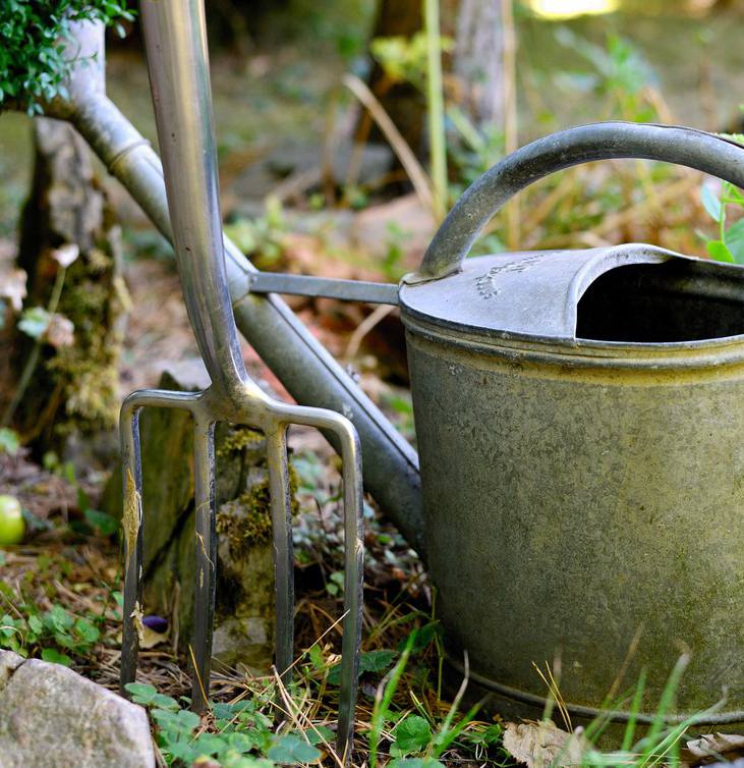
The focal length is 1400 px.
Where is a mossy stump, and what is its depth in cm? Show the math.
Pixel: (231, 528)
Edges: (166, 373), (251, 670)
Apparent size = sqrt((251 - 166)**2 + (670 - 373)**2) = 309 px
Real size ~ 28.3 cm
Distance from the camera = focal length * real size / apparent size = 1400 * 28.3 / 309 = 128.2 cm
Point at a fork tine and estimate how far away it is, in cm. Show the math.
Pixel: (349, 555)
Edges: (334, 412), (349, 757)
Apparent size = sqrt((349 - 334)**2 + (757 - 412)**2) = 345 px
Real size ~ 26.4 cm
Distance from the camera = focal length * real size / apparent size = 1400 * 26.4 / 345 = 107.1 cm
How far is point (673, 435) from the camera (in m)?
1.040
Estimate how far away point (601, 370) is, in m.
1.032
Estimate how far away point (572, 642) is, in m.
1.103
